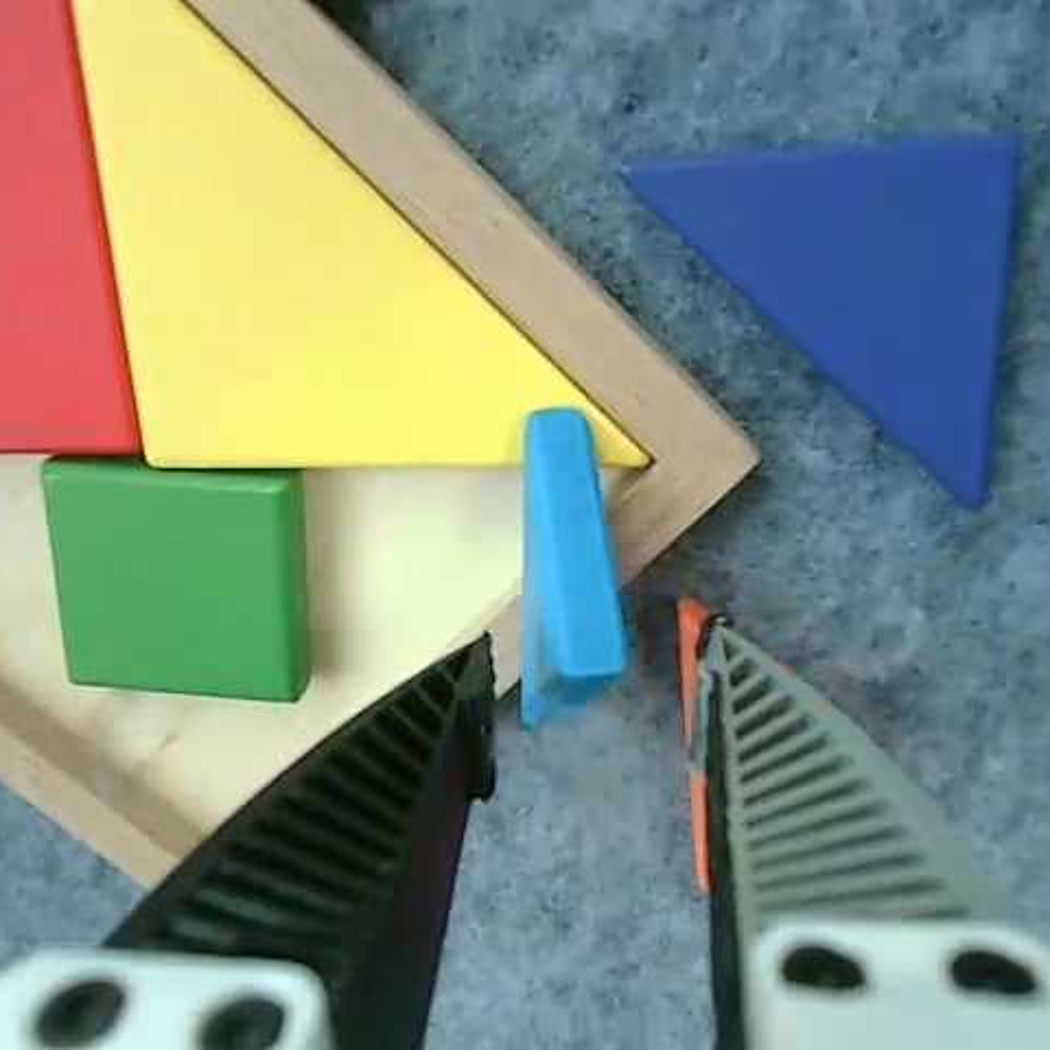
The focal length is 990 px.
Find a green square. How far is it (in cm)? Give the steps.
Location: (182, 574)
Edges: (55, 580), (305, 580)
Size in the image = 305 - 55 = 250 px
Actual size ≈ 3.7 cm
Depth = focal length · actual size / size in the image = 990 · 3.7 / 250 = 14.7 cm
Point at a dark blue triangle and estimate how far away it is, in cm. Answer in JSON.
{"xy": [869, 263], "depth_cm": 12.0}
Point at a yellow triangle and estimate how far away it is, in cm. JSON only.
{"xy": [292, 263], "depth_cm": 12.6}
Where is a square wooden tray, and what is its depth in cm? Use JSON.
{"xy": [703, 458], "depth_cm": 13.0}
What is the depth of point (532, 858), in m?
0.17
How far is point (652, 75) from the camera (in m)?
0.12
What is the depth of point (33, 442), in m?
0.14
